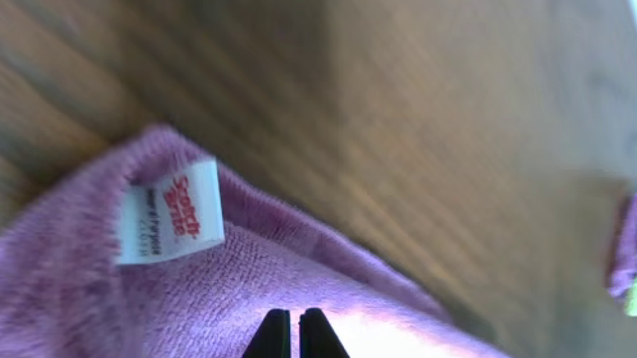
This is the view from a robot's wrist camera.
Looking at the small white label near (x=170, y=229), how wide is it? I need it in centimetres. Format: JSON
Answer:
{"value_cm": 3.1}
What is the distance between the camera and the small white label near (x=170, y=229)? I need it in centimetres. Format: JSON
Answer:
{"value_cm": 12.7}
